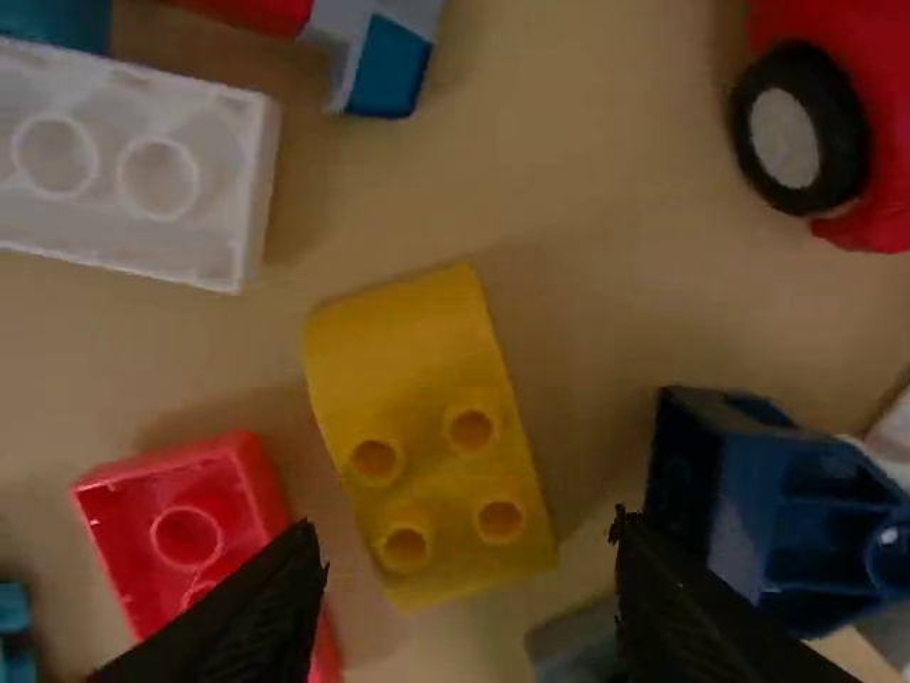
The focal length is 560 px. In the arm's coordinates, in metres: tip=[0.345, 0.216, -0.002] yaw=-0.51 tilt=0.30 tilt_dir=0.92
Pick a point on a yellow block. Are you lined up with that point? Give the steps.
Yellow block: pixel (428, 429)
Where the gripper would land: (469, 538)
Gap right in the image ≈ -0.007 m
Gap up in the image ≈ 0.020 m
Image right, in the arm's axes = (cos(yaw), sin(yaw)) = (cos(-0.51), sin(-0.51)) = (0.873, -0.488)
Image up, in the arm's axes = (-sin(yaw), cos(yaw)) = (0.488, 0.873)
Move = gap right × image right + gap up × image up = -0.007 × (0.873, -0.488) + 0.020 × (0.488, 0.873) = (0.004, 0.021) m
New position = tip + move = (0.345, 0.216) + (0.004, 0.021) = (0.349, 0.237) m
Length of the move = √(0.004² + 0.021²) = 0.021 m
Lined up (within 0.02 m)? 0.021 ≥ 0.02, so no
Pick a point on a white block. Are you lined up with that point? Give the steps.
White block: pixel (130, 162)
Where the gripper would land: (469, 538)
Gap right in the image ≈ -0.054 m
Gap up in the image ≈ 0.065 m
Image right, in the arm's axes = (cos(yaw), sin(yaw)) = (cos(-0.51), sin(-0.51)) = (0.873, -0.488)
Image up, in the arm's axes = (-sin(yaw), cos(yaw)) = (0.488, 0.873)
Move = gap right × image right + gap up × image up = -0.054 × (0.873, -0.488) + 0.065 × (0.488, 0.873) = (-0.015, 0.083) m
New position = tip + move = (0.345, 0.216) + (-0.015, 0.083) = (0.330, 0.299) m
Length of the move = √((-0.015)² + 0.083²) = 0.084 m
Lined up (within 0.02 m)? 0.084 ≥ 0.02, so no
